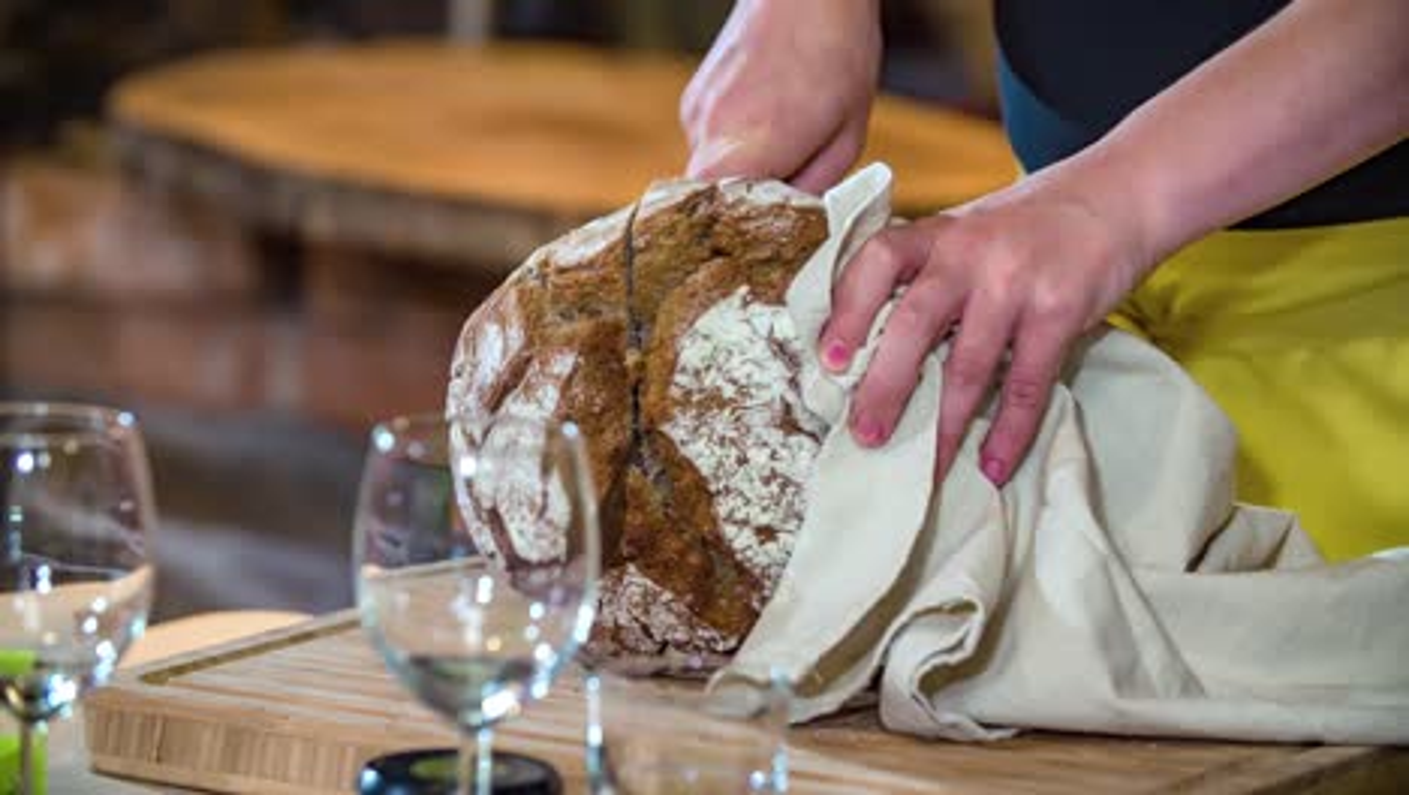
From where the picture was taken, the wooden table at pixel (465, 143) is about 403cm away.
